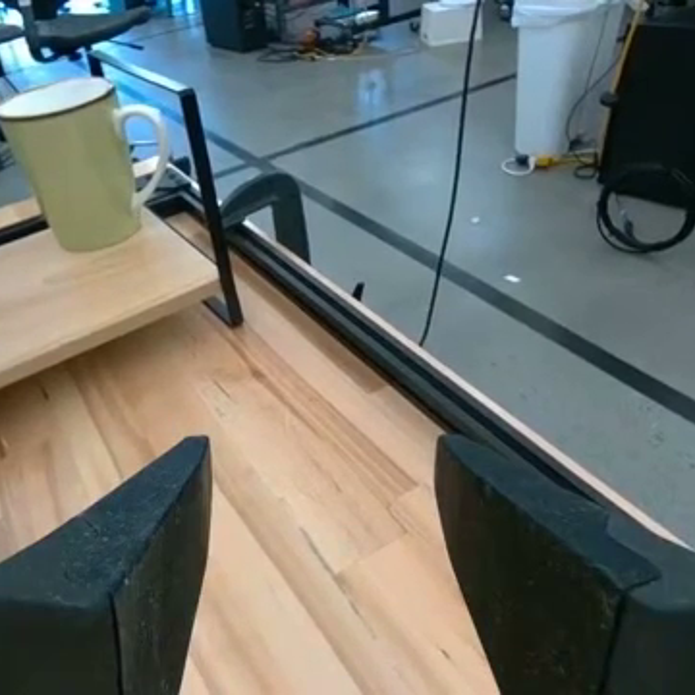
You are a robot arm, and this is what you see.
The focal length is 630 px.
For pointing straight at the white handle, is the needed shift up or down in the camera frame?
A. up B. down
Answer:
A.
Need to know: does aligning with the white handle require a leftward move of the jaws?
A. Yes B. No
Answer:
A.
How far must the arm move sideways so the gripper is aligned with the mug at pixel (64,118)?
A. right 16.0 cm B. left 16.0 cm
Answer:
B.
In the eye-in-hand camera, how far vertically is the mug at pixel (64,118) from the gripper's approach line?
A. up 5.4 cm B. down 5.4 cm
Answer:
A.
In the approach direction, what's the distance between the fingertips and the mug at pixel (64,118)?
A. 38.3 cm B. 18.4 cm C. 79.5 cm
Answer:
A.
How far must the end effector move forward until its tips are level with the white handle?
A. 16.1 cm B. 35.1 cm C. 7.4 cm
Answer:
B.
